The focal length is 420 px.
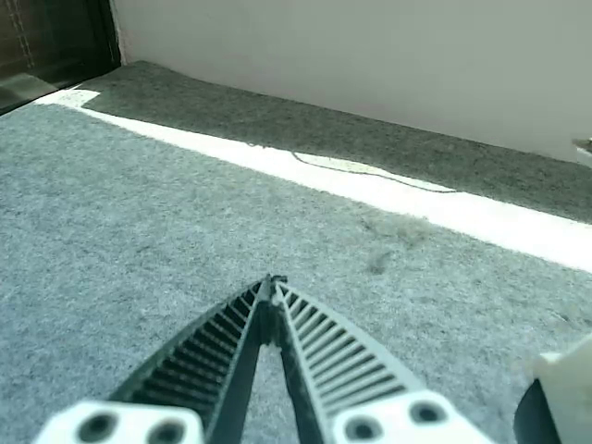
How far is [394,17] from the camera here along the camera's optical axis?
404mm

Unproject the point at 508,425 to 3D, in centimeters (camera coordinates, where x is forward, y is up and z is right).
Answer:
(20.8, -10.1, 10.6)

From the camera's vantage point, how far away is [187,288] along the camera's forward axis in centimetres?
27.0

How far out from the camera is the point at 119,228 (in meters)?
0.312

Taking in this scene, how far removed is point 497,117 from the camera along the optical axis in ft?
1.370

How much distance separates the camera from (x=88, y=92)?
0.488m

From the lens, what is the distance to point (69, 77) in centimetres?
53.2

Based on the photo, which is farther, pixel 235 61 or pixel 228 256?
pixel 235 61

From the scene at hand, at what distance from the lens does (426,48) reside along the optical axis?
0.408 m

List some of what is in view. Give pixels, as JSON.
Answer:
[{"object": "thin cable", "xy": [397, 180]}]

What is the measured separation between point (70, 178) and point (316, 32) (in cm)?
28.2

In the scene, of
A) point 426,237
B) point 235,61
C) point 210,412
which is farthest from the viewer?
point 235,61

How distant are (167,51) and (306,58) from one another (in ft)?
0.634

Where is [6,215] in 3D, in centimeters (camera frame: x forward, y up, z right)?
(31.8, 0.5, -22.1)

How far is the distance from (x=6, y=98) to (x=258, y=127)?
29.3 cm

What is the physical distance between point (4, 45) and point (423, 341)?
22.49 inches

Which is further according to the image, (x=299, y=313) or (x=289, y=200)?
(x=289, y=200)

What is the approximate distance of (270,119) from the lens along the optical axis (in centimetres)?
45.7
